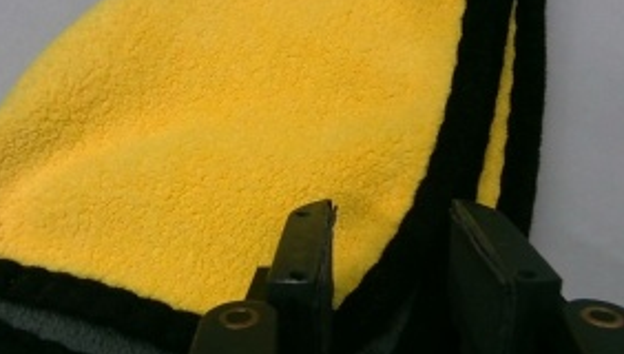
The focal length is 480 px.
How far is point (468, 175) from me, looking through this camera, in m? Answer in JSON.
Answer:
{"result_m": 0.124}
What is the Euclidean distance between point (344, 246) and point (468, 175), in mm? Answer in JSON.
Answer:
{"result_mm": 37}
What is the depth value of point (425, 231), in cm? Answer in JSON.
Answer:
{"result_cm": 11.2}
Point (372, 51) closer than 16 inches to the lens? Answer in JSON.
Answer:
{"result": true}
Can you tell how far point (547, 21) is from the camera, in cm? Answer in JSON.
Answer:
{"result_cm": 17.1}
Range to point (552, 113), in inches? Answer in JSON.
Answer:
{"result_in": 5.9}
